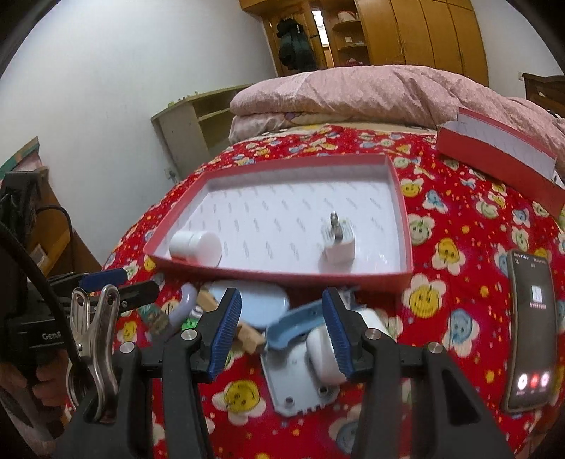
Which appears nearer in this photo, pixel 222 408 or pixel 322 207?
pixel 222 408

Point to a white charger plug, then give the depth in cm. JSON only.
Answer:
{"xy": [339, 244], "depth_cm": 16.6}

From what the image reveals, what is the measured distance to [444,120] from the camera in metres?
0.444

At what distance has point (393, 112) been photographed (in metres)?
0.529

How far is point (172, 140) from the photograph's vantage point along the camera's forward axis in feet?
4.238

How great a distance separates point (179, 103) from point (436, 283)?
4.822 ft

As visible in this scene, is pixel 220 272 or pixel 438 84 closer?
pixel 220 272

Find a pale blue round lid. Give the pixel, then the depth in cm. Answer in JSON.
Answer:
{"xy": [254, 300], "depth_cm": 16.9}

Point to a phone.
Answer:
(533, 328)

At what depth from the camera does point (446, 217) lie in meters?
0.185

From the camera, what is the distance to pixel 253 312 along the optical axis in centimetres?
16.3

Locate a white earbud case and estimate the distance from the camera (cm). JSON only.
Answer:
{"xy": [325, 350], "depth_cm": 12.1}

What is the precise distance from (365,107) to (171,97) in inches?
57.97

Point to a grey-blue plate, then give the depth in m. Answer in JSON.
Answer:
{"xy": [297, 381], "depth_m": 0.125}

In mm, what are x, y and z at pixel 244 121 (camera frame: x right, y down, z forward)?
(-154, -469, 785)

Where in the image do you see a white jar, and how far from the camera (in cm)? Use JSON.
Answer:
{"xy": [196, 245], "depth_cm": 19.3}

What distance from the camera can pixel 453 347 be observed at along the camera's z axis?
4.16 inches

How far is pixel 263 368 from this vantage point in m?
0.140

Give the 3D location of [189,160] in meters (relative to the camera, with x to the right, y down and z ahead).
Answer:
(-0.659, -0.543, 1.375)

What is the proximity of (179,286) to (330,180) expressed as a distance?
22.6 cm

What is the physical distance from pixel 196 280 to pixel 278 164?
185 mm

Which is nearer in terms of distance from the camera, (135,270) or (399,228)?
(399,228)

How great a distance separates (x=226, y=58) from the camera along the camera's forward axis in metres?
1.680
